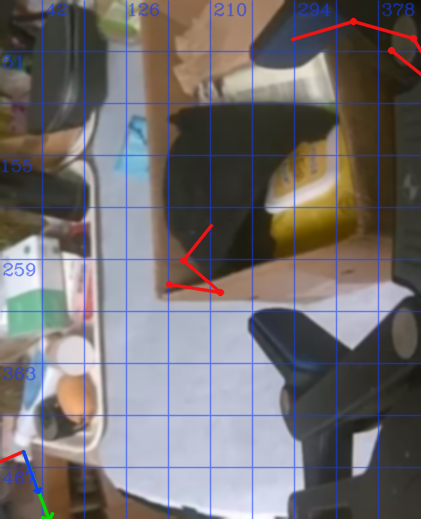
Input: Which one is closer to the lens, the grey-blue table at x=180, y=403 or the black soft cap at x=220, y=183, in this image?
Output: black soft cap
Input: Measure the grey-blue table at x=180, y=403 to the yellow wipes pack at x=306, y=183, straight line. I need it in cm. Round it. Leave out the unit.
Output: 31
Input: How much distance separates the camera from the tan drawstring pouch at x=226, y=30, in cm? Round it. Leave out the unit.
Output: 34
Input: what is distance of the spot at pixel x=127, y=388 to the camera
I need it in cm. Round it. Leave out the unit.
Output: 60
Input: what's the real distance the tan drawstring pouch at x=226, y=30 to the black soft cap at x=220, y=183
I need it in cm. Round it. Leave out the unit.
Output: 15
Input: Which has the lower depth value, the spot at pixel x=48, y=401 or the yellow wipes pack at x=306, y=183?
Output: yellow wipes pack at x=306, y=183
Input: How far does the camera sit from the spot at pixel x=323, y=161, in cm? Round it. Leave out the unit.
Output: 31
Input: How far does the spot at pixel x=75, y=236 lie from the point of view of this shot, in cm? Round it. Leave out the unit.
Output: 67
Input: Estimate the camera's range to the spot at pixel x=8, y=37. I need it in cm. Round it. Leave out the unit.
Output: 78
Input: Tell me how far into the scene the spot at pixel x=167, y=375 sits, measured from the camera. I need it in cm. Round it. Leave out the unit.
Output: 55
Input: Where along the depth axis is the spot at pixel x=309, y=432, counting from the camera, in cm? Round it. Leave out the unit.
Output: 9
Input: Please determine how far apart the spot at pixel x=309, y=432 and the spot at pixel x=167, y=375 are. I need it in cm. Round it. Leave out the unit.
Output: 47
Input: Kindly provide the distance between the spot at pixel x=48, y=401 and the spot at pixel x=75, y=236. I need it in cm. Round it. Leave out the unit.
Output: 24
